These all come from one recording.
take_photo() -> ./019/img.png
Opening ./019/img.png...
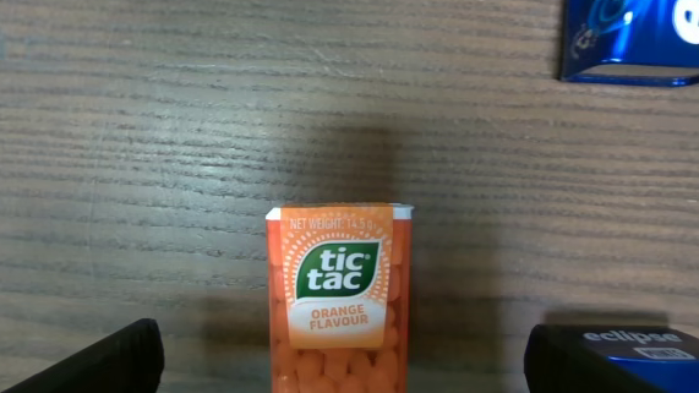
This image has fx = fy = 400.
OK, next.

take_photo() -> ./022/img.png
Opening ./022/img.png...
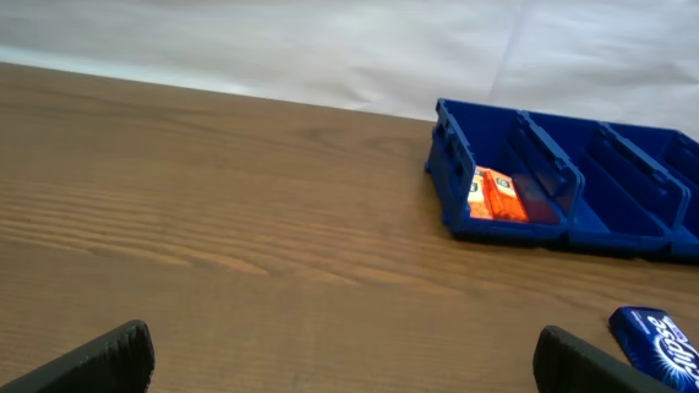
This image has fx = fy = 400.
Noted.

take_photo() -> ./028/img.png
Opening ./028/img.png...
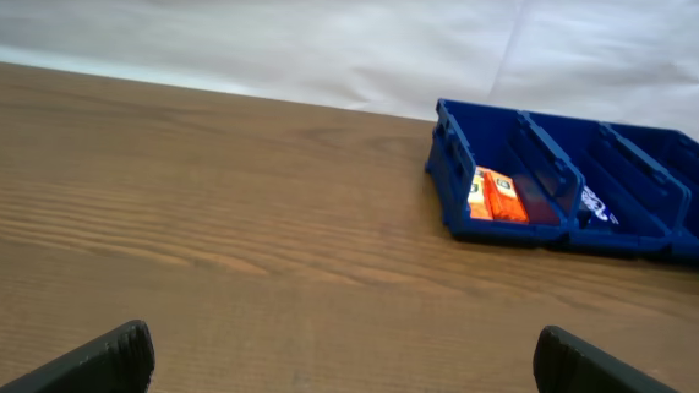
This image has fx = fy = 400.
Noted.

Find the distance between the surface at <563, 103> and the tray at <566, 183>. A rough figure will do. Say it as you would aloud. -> twenty-eight centimetres
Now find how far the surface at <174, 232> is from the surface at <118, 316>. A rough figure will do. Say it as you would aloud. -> nine centimetres
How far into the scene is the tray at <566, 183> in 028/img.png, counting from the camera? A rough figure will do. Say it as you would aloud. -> thirty-six centimetres
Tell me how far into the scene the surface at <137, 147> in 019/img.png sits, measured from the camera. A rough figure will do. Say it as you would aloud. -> eleven centimetres
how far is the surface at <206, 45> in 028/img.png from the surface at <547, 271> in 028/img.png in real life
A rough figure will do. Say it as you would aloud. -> fifty-one centimetres
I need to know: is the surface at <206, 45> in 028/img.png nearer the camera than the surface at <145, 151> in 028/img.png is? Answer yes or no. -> no
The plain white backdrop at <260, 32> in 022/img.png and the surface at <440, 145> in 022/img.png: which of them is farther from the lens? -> the plain white backdrop at <260, 32> in 022/img.png
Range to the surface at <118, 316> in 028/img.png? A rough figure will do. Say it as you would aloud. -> twenty-six centimetres
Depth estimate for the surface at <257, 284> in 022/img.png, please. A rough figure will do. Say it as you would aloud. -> thirty centimetres
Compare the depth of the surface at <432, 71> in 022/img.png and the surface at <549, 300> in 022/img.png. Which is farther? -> the surface at <432, 71> in 022/img.png
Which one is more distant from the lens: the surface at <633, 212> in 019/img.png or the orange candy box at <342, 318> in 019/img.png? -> the surface at <633, 212> in 019/img.png
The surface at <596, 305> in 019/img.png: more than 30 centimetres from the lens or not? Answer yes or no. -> no
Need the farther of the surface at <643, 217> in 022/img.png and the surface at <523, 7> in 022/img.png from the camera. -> the surface at <523, 7> in 022/img.png
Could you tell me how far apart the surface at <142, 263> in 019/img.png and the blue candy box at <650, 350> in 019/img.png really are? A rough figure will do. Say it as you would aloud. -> fourteen centimetres
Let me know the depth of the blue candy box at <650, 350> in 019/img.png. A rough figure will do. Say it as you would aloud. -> eleven centimetres
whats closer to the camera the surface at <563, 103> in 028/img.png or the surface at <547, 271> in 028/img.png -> the surface at <547, 271> in 028/img.png
